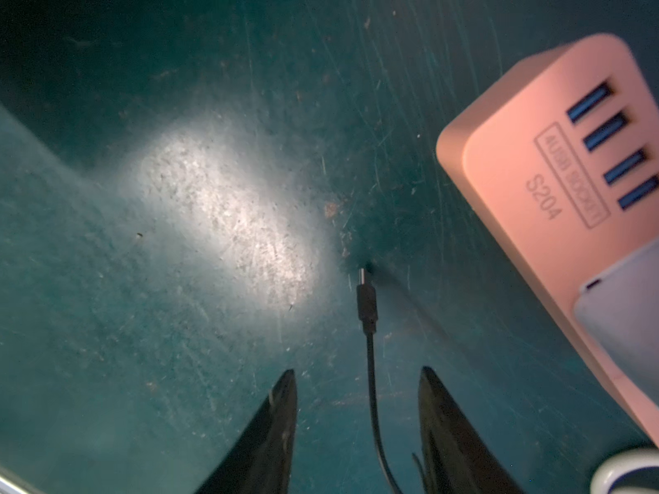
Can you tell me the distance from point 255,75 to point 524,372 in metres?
0.181

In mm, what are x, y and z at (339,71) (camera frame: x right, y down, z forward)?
(4, -63, 102)

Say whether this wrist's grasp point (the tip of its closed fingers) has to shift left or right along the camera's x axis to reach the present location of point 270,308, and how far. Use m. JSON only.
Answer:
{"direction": "left", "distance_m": 0.038}

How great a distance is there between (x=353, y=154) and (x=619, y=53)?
83 mm

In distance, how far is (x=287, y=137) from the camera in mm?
113

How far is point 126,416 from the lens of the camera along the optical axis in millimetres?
184

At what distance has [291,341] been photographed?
5.87 inches

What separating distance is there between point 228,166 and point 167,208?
3.5cm

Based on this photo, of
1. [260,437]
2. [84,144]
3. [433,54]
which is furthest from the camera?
[84,144]

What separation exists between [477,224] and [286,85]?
96 millimetres

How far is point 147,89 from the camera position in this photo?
0.375 ft

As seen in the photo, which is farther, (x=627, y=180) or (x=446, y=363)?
(x=446, y=363)

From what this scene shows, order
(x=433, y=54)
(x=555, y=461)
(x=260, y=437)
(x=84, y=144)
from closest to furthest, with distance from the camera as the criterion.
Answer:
1. (x=260, y=437)
2. (x=433, y=54)
3. (x=84, y=144)
4. (x=555, y=461)

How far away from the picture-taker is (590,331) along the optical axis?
9.0cm

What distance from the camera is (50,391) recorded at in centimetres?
18.4

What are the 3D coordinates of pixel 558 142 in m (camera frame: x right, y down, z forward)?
(0.067, -0.029, 0.074)

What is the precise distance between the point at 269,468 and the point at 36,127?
6.19 inches

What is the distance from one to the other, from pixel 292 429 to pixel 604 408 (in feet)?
0.560

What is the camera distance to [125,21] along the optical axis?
0.350ft

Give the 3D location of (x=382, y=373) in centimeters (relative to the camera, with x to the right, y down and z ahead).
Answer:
(2.9, 6.2, 14.9)

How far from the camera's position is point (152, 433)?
0.186 metres

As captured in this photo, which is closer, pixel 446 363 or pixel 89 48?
pixel 89 48

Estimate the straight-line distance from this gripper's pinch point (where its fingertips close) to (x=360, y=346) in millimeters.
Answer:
49

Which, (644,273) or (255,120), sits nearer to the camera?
(644,273)

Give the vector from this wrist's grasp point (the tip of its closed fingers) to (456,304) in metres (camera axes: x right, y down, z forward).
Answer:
(0.053, -0.020, 0.033)

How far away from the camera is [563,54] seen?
0.068 metres

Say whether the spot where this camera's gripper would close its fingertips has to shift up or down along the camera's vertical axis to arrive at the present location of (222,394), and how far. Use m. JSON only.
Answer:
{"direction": "down", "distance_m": 0.033}
